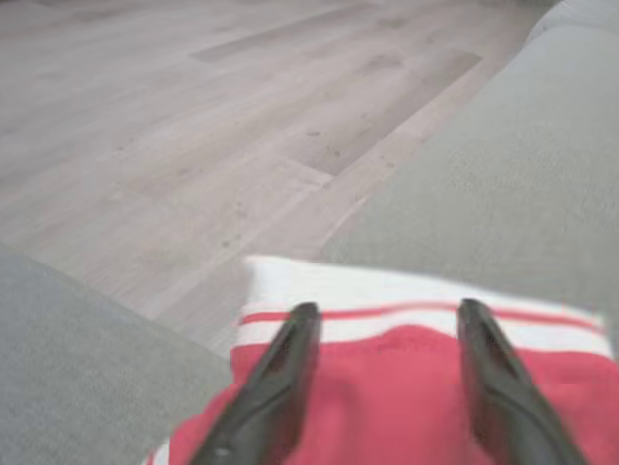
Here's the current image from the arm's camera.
> Which has the larger depth value, point (x=253, y=163) or point (x=431, y=29)? Tell me briefly.
Farther: point (x=431, y=29)
> I need to know which of point (x=157, y=402) and point (x=419, y=183) is farther from the camera. Tell me briefly.
Point (x=419, y=183) is the farther one.
> Is it more than 5 inches from the camera to point (x=111, y=396)? (Y/N)
Y.
> Guess how far point (x=596, y=42) is from the lens. Answer in inches. Tell me briefly.
The depth is 34 inches.
> Point (x=399, y=224) closer than 20 inches to the lens? (Y/N)
Y.
